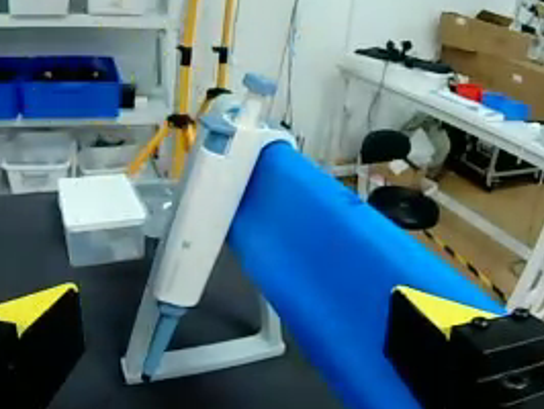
Query: I'd like the distance from the camera to the pipette at [193, 238]. Use m. No need to be exact.
Result: 0.24 m
Query: Find the depth of the blue bar at [352, 256]. Use m. No need to be exact.
Result: 0.17 m
Query: Using depth, how far is the pipette at [193, 238] from the blue bar at [352, 256] in m? No need to be exact.
Result: 0.10 m
